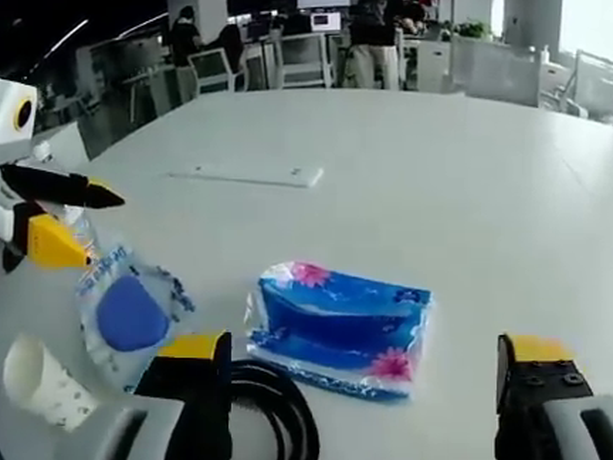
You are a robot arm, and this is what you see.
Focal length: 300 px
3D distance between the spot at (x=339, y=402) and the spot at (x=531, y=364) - 6 inches
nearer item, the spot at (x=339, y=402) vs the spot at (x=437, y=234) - the spot at (x=339, y=402)
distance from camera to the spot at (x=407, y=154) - 19 inches
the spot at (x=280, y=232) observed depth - 14 inches
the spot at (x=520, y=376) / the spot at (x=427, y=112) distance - 28 inches
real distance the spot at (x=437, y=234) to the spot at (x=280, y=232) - 7 inches
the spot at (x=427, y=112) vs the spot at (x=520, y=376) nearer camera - the spot at (x=520, y=376)
